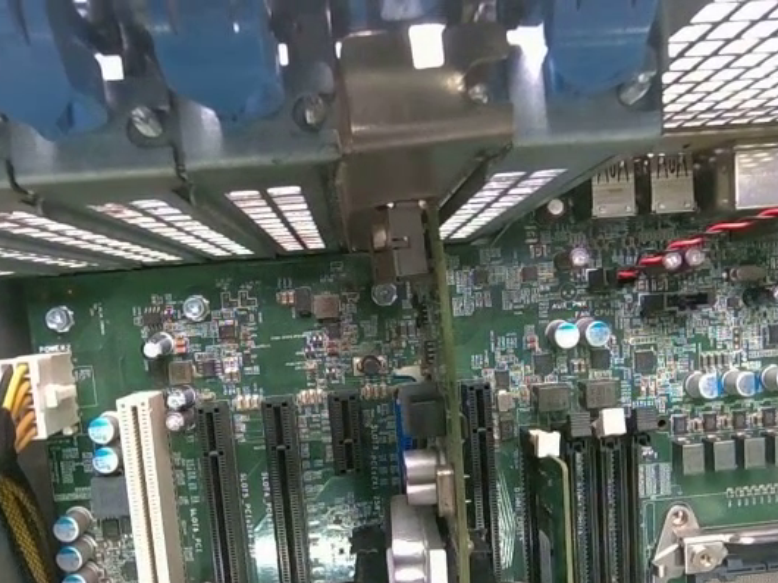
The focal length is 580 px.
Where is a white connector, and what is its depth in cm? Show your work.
Pixel: (52, 378)
Opposite edges: (30, 356), (42, 439)
Span in pixels = sqrt((42 - 30)**2 + (439 - 356)**2) = 84 px
True span ~ 2.3 cm
Distance from the camera = focal length * true span / span in pixels = 580 * 2.3 / 84 = 15.9 cm
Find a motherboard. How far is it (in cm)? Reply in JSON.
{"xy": [658, 426], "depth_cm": 19.1}
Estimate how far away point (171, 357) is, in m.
0.18
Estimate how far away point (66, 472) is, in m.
0.18
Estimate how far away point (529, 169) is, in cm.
8.6
